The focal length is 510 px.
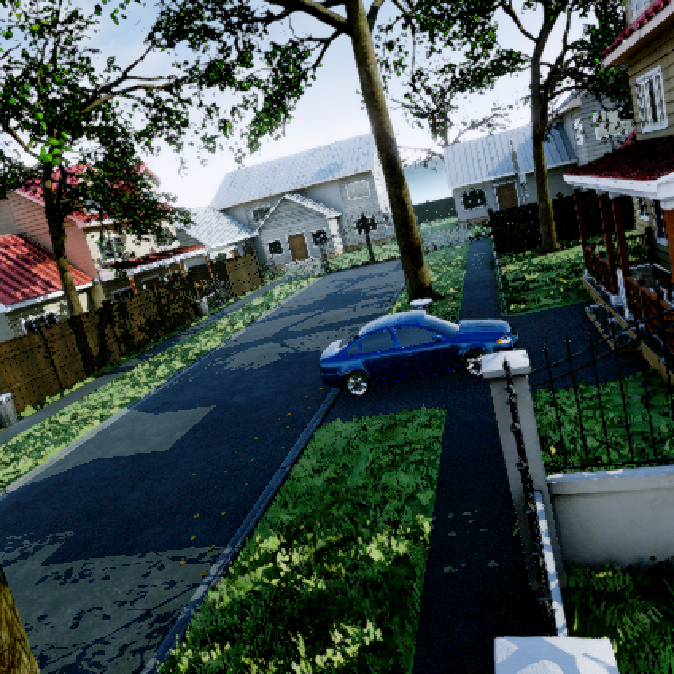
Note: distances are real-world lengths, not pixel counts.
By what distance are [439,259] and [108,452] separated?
20.5 metres

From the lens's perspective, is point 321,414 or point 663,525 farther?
point 321,414

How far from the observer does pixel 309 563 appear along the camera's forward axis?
6603 mm

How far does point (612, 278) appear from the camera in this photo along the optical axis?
38.2 feet

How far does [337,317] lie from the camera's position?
2074cm

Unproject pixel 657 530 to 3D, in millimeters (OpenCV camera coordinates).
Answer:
(3122, 1856, 5038)

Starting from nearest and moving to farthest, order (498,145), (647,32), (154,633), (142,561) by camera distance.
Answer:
(154,633), (142,561), (647,32), (498,145)

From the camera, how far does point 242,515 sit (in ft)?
27.9

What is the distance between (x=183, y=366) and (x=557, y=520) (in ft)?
51.7

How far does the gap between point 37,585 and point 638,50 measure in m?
16.5

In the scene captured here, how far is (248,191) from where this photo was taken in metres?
44.9

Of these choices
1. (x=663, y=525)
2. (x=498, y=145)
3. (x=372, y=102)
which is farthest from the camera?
(x=498, y=145)

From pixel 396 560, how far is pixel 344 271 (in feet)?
93.2

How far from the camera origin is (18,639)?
2823 mm

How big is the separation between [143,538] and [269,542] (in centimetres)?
252

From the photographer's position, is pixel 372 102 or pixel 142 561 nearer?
pixel 142 561

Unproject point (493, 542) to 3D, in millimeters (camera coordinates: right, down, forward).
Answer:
(1875, 2420, 6239)

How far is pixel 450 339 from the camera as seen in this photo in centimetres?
1100

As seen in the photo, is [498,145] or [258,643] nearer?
[258,643]

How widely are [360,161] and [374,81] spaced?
26315mm

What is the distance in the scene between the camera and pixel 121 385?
18.3 meters

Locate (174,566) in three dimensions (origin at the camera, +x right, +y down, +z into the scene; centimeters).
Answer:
(-232, 325, 768)

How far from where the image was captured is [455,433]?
8965mm
